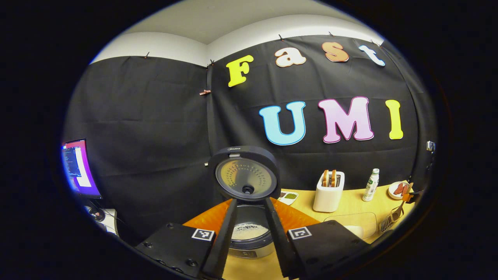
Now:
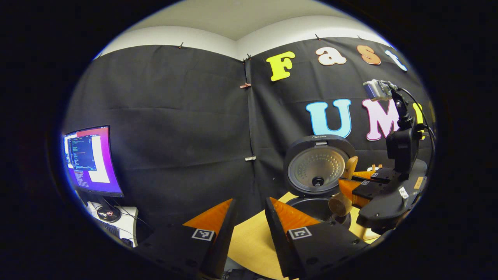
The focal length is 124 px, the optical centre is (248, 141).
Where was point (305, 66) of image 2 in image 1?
[262, 69]
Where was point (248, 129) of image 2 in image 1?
[207, 135]
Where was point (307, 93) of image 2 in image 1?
[260, 97]
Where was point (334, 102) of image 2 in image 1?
[288, 106]
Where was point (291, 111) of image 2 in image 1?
[246, 116]
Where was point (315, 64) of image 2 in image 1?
[272, 67]
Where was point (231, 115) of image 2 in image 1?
[189, 122]
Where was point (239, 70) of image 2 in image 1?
[201, 77]
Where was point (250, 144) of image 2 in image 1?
[209, 150]
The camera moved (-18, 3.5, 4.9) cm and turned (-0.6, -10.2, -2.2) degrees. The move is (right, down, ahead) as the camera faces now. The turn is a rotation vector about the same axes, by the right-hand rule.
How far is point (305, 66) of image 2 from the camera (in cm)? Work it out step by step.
In image 1: (262, 69)
Lens distortion: too large to triangulate
Depth ≈ 75.3 cm
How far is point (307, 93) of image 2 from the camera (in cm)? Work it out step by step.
In image 1: (260, 97)
Lens distortion: too large to triangulate
Depth ≈ 79.2 cm
